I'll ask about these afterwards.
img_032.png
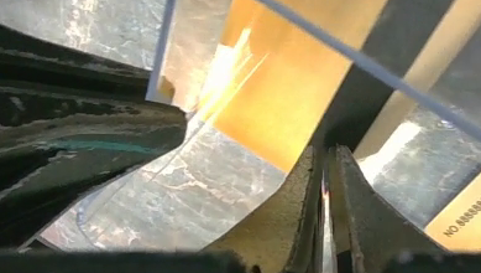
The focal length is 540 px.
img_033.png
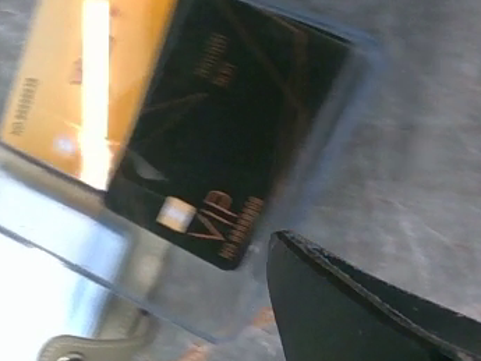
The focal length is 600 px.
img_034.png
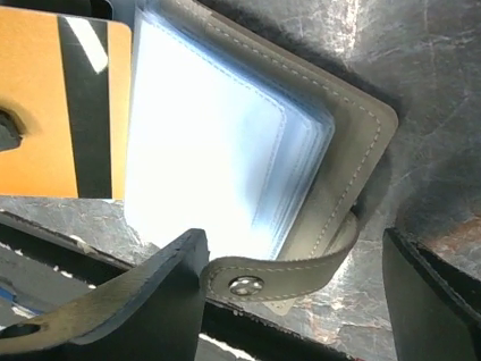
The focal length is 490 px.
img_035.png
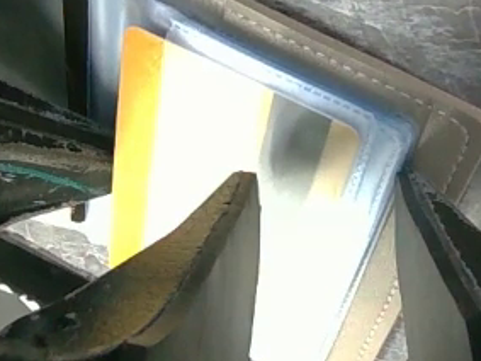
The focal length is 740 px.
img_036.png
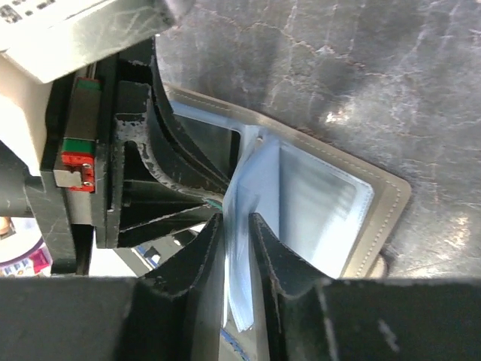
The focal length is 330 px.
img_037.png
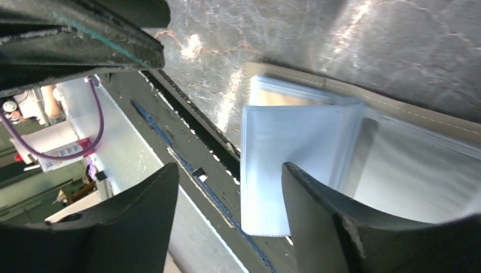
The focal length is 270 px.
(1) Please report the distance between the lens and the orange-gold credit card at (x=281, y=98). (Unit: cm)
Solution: 16.7 centimetres.
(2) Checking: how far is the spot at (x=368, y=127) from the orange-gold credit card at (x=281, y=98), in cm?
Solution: 5.3 centimetres.
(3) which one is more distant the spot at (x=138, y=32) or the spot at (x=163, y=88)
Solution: The spot at (x=163, y=88).
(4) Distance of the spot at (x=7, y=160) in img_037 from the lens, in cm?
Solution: 402.4 centimetres.
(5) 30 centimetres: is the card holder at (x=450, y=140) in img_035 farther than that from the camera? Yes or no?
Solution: No.
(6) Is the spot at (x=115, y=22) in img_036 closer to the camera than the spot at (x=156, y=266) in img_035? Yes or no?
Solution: Yes.
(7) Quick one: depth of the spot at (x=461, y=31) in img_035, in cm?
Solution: 12.5 centimetres.
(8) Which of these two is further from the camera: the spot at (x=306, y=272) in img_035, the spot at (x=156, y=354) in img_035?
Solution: The spot at (x=306, y=272) in img_035.
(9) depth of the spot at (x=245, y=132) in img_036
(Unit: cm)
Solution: 18.1 centimetres.
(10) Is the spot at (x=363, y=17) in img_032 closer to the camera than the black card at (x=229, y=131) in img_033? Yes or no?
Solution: Yes.
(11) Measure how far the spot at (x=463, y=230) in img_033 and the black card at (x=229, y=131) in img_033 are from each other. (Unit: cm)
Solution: 8.7 centimetres.
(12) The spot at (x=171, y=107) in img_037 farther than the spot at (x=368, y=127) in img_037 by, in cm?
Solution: 15.8 centimetres.
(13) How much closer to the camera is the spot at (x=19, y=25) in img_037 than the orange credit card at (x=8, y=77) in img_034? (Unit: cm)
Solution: 6.5 centimetres.
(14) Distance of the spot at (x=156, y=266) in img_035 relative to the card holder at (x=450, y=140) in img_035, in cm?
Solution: 7.0 centimetres.
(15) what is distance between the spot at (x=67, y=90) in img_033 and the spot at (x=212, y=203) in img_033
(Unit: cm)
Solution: 7.3 centimetres.
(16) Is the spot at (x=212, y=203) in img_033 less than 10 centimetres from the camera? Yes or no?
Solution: No.
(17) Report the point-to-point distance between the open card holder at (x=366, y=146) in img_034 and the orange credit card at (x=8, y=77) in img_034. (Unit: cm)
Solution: 10.8 centimetres.
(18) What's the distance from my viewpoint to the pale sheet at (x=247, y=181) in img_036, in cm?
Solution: 15.1 centimetres.
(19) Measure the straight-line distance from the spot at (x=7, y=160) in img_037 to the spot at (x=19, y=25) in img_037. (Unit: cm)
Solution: 535.2 centimetres.
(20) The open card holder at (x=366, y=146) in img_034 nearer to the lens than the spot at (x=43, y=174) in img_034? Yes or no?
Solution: Yes.
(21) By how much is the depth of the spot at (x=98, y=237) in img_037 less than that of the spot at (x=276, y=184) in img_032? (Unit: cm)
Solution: 13.9 centimetres.
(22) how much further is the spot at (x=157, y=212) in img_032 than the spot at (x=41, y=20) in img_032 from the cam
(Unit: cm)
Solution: 4.4 centimetres.
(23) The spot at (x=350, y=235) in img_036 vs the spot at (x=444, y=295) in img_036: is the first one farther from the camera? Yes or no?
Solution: Yes.
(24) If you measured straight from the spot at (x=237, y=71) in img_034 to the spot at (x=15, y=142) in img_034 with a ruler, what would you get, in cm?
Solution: 8.2 centimetres.
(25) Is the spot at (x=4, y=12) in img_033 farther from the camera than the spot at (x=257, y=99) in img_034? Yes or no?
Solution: Yes.
